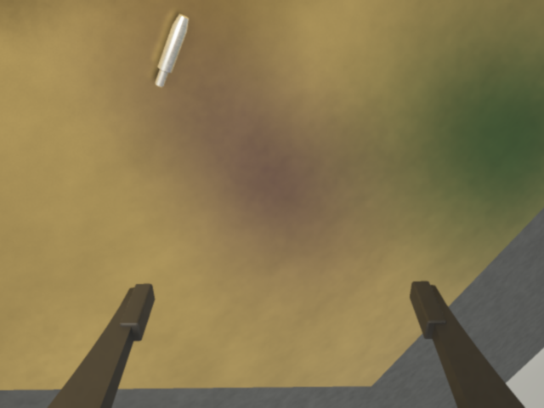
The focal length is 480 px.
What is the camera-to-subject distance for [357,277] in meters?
0.565

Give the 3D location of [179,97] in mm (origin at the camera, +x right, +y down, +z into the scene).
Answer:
(-61, -70, 312)

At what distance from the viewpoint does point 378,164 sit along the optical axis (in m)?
0.455

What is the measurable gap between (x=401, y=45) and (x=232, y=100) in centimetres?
14.8

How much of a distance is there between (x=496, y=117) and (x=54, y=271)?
44.8cm

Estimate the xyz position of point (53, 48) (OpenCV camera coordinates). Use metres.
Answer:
(-0.119, -0.084, 0.258)

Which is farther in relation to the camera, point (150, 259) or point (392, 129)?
point (392, 129)

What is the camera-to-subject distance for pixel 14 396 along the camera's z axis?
130.5 cm

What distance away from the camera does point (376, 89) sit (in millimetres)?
393

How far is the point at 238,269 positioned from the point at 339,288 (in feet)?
0.531

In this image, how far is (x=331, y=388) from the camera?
2.343 meters

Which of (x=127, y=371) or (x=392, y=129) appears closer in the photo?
(x=392, y=129)

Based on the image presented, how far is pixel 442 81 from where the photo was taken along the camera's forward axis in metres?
0.426

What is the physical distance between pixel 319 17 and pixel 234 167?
0.412 ft

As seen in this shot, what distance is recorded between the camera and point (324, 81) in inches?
14.25

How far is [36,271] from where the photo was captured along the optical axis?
0.340m

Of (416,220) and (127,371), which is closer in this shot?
(127,371)

